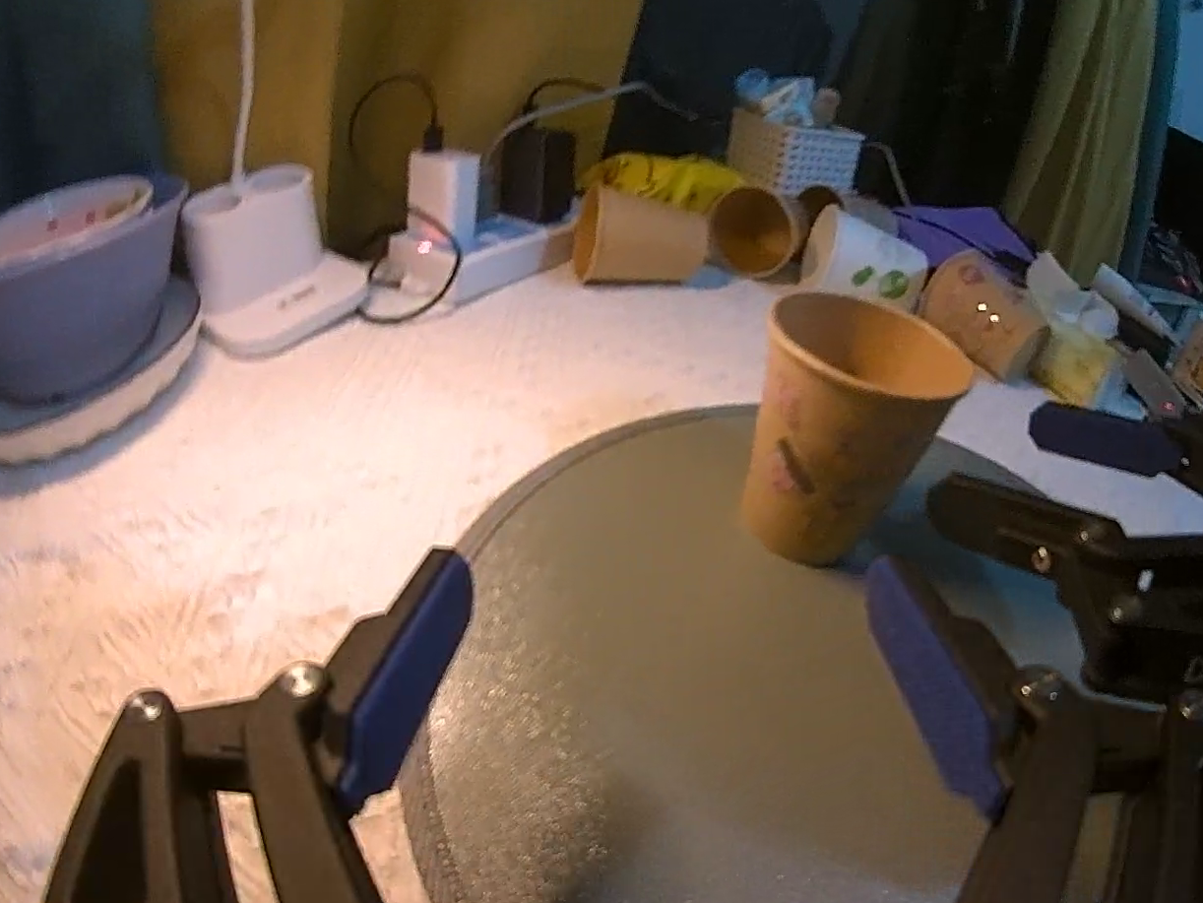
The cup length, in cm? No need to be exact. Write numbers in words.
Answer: Ten centimetres
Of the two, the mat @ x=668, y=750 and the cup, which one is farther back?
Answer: The cup
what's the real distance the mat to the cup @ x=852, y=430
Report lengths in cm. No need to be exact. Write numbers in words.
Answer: Eleven centimetres
